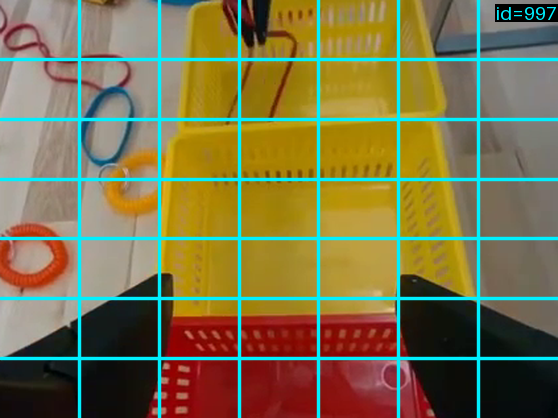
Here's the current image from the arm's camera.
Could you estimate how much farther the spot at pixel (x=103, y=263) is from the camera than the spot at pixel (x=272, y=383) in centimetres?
4.1 cm.
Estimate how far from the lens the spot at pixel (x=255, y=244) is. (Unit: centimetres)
27.9 cm.
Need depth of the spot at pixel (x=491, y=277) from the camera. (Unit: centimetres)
26.4 cm.
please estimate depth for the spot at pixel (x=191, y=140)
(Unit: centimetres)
25.2 cm.
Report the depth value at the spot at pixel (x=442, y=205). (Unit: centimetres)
22.7 cm.
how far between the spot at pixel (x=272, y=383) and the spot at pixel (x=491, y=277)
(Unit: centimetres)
14.3 cm.
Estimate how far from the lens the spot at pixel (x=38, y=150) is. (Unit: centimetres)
32.5 cm.
